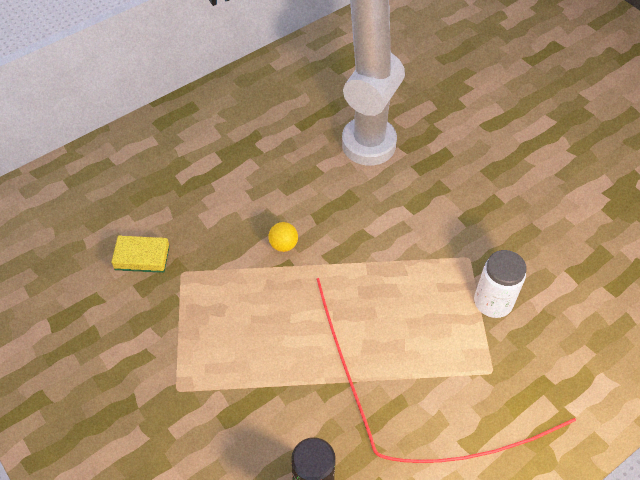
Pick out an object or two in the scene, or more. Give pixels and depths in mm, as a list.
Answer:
- sponge (140, 254): 1478 mm

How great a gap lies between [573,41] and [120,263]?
117.0cm

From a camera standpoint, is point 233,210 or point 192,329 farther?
point 233,210

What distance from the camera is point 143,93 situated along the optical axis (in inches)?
67.18

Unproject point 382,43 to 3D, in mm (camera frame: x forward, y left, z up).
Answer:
(1409, -112, 353)

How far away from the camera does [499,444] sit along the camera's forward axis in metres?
1.30

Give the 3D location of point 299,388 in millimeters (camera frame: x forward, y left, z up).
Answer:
(1359, 36, -258)

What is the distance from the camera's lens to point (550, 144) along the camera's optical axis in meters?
1.68

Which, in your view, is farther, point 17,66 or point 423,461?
point 17,66

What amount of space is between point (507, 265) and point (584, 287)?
0.22 meters

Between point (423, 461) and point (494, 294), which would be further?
point (494, 294)

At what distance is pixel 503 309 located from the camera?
1408 mm

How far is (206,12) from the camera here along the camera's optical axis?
165.8 cm

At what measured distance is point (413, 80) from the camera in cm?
178.2

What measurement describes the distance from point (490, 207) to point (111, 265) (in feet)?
2.48

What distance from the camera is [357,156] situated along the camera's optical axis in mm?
1621

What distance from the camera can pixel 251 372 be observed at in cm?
137.5

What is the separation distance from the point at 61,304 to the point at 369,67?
71.8 cm
